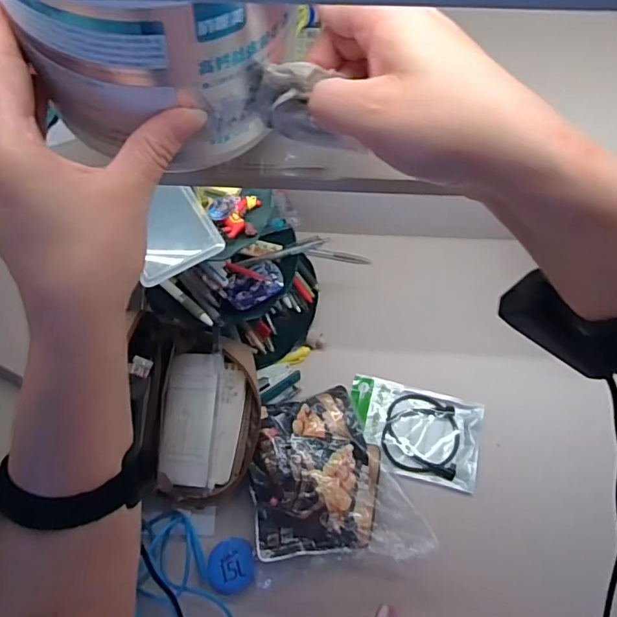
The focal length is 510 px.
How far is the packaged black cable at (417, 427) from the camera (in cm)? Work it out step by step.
Endpoints: (350, 397), (481, 430)
Real span ≈ 17.4 cm
Span in pixels = √((481 - 350)² + (430 - 397)²) = 135 px
Distance = focal length × real span / span in pixels = 510 × 17.4 / 135 = 65.7 cm
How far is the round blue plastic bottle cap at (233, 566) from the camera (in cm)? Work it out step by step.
Endpoints: (230, 537), (230, 595)
Real span ≈ 6.7 cm
Span in pixels = 595 - 537 = 58 px
Distance = focal length × real span / span in pixels = 510 × 6.7 / 58 = 58.9 cm
